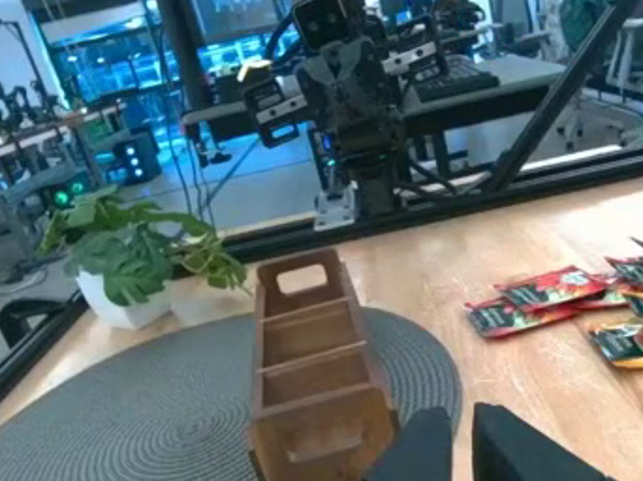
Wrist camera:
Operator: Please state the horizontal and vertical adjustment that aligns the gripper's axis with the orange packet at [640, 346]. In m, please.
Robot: 0.139 meters to the right; 0.091 meters down
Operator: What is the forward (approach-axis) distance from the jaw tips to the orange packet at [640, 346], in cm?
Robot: 24.9 centimeters
